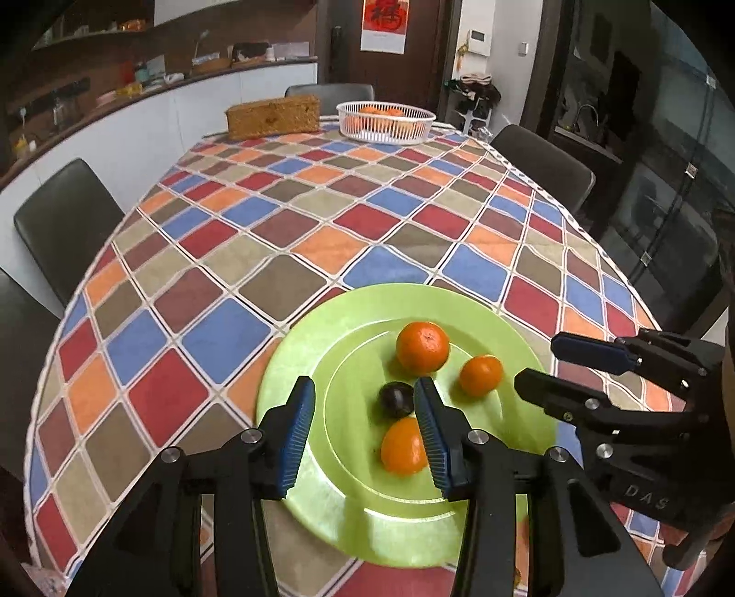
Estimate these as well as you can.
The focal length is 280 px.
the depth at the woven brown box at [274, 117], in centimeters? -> 58.8
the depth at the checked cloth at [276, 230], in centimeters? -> 32.9
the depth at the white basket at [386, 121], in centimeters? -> 54.8
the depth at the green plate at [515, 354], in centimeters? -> 21.2
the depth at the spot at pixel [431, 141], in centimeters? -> 65.3
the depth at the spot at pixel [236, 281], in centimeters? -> 27.0
